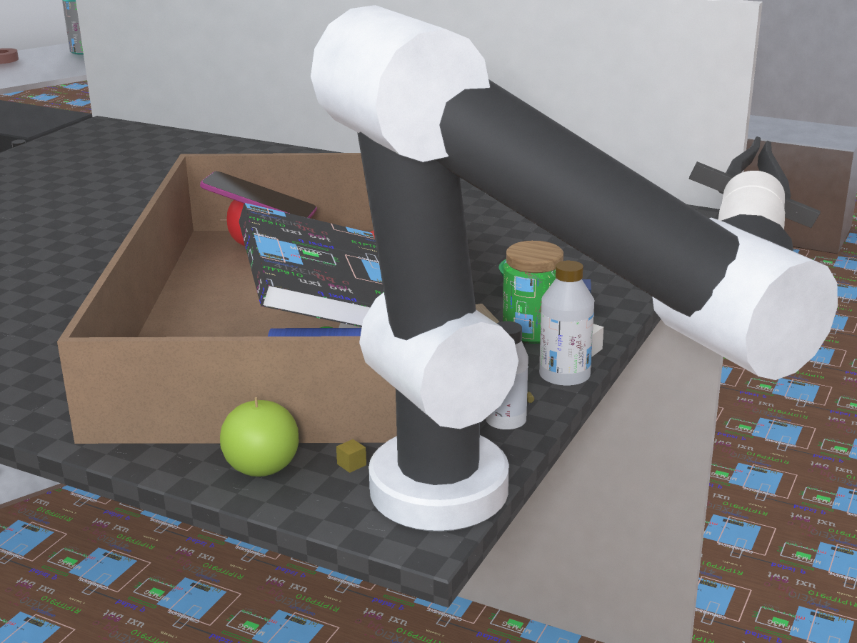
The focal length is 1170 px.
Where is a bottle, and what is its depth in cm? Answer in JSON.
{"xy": [566, 327], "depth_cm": 129.1}
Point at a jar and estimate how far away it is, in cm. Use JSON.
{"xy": [528, 283], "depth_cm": 137.5}
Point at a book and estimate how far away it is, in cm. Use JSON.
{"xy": [311, 265], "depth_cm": 129.6}
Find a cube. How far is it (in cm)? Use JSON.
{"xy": [351, 456], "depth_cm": 116.3}
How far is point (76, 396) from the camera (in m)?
1.200
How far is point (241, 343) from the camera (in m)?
1.170
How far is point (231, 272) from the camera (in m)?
1.613
